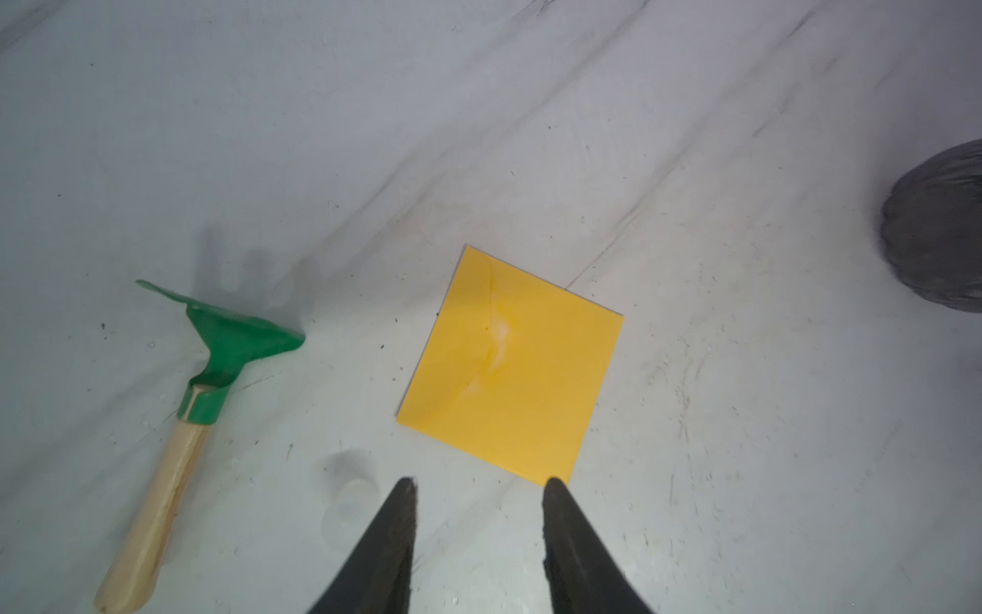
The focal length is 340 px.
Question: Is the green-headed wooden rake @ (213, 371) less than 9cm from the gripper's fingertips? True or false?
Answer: false

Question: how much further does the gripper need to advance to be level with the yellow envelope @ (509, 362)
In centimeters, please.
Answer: Still 11.4cm.

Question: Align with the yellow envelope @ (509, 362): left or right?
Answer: Pretty sure it's right.

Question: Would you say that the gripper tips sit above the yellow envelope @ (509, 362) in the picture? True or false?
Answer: False.

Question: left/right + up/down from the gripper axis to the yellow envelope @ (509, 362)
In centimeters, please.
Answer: Go 1.7cm right and 4.1cm down.

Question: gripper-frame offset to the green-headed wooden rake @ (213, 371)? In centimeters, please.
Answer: You'd move 15.7cm left, 3.6cm down and 10.0cm forward.

